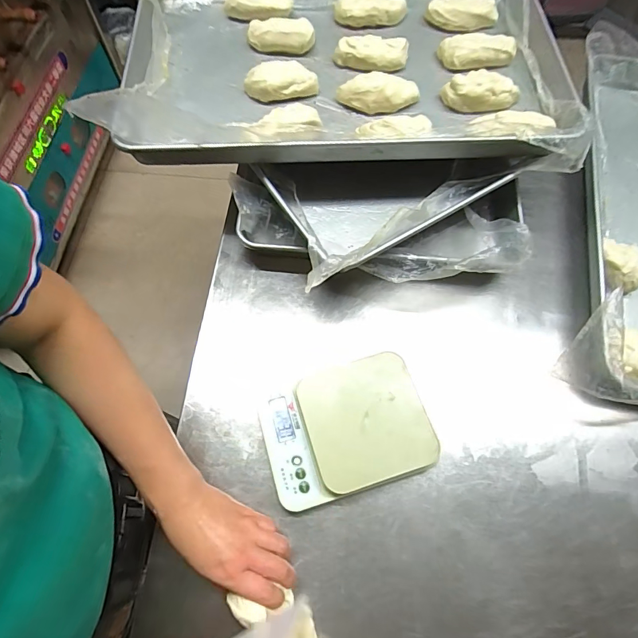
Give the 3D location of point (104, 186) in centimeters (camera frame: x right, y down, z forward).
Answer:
(-98.3, -60.4, 177.1)

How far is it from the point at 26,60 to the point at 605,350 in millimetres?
1667

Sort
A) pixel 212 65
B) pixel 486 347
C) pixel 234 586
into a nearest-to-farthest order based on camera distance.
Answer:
pixel 234 586, pixel 486 347, pixel 212 65

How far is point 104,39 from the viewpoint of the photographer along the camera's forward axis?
161.6cm

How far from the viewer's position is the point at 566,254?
61.7cm

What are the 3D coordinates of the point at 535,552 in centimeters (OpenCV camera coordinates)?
(24.0, 26.0, 45.2)

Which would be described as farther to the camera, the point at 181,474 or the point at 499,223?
the point at 499,223

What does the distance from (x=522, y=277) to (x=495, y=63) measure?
0.32 metres

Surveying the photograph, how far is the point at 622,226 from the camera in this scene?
27.28 inches

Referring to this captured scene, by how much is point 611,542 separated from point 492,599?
15.4cm

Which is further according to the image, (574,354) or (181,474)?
(574,354)

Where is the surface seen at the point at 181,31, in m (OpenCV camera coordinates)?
(-0.227, -0.469, 0.641)

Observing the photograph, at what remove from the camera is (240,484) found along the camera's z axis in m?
0.46

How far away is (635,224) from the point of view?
69.4cm

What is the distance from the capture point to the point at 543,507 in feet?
1.55

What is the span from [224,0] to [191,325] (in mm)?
1092

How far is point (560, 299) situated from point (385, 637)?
1.594ft

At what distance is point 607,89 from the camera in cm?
73.7

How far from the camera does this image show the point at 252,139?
0.48 metres

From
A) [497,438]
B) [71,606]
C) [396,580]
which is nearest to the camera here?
[71,606]

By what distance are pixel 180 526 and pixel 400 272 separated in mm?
382

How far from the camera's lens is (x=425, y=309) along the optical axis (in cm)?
56.8

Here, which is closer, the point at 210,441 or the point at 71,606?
the point at 71,606
